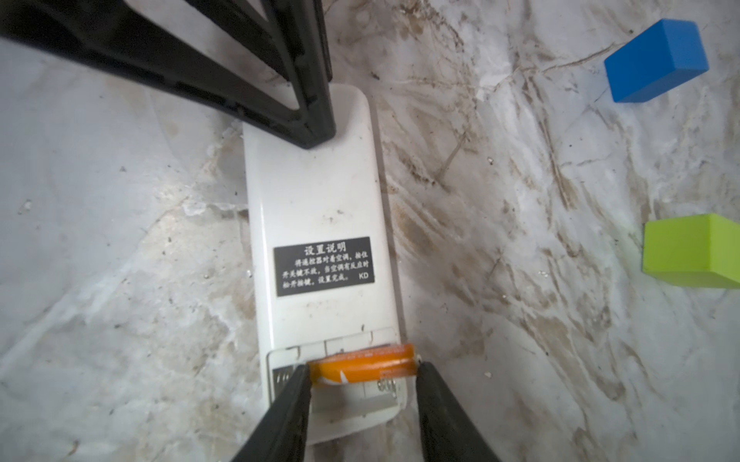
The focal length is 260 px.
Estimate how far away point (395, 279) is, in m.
0.123
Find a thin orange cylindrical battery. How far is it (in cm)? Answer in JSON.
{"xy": [389, 361], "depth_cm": 8.9}
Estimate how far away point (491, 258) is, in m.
0.135
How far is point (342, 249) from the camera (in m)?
0.101
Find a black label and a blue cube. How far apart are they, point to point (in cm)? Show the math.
Black label: pixel (314, 266), depth ≈ 9.7 cm
Blue cube: pixel (661, 60), depth ≈ 14.9 cm
Gap in the image plane ≈ 21.5 cm
Depth gap = 14.9 − 9.7 = 5.2 cm
Distance = √(gap in the image plane² + depth gap²) = √(21.5² + 5.2²) = 22.1 cm
